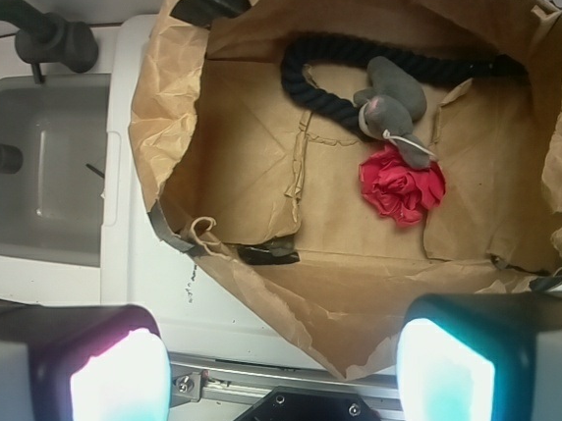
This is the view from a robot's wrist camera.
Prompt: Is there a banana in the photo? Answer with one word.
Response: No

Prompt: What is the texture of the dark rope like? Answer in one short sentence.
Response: The rope has a thick, twisted texture with ridges running along it.

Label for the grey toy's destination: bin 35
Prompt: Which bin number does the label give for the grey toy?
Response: Bin 35

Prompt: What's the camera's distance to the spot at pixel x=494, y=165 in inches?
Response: 10.0

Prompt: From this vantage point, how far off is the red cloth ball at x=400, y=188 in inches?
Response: 8.7

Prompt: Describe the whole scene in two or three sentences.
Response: An open, crumpled brown paper bag holds a small grey stuffed toy, a red fabric-like flower and a thick dark rope. To the left are a white surface and a grey basin with a dark fitting above it. Two dark gripper fingers with glowing pink and cyan light show at the bottom corners.

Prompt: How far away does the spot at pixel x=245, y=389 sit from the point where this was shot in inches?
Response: 10.7

